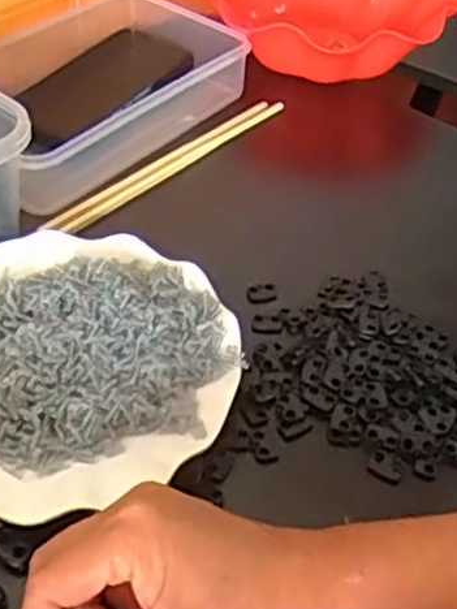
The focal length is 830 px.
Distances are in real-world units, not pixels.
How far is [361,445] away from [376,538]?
0.093 meters

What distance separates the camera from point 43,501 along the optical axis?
39.0cm

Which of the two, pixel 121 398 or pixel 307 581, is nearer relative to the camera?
pixel 307 581

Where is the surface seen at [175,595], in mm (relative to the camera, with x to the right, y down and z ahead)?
(-20, 107, 321)

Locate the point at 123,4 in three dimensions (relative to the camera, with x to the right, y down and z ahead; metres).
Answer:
(-0.092, -0.262, 0.706)

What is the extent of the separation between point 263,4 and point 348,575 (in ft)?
1.935

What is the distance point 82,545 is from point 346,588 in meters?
0.102

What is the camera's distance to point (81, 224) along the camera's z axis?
564mm

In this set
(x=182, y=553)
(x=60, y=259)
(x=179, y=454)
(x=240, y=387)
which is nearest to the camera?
(x=182, y=553)

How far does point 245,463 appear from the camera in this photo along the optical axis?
16.86 inches

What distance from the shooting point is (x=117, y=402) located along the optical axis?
0.428 m

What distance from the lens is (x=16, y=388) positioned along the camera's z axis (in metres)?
0.425

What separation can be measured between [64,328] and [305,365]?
0.133 metres

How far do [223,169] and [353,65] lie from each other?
14.4cm

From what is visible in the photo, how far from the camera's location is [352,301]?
0.505 metres

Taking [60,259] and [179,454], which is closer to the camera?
[179,454]

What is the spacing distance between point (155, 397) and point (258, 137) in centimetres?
28.6

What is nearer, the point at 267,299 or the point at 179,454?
the point at 179,454

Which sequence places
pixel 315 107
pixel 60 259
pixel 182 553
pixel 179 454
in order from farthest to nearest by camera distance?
pixel 315 107 → pixel 60 259 → pixel 179 454 → pixel 182 553

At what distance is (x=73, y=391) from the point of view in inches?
16.87

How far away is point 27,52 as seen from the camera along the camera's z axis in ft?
2.143

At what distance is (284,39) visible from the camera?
0.646m

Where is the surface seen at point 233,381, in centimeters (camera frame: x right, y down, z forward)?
(0.3, 4.0, 43.8)
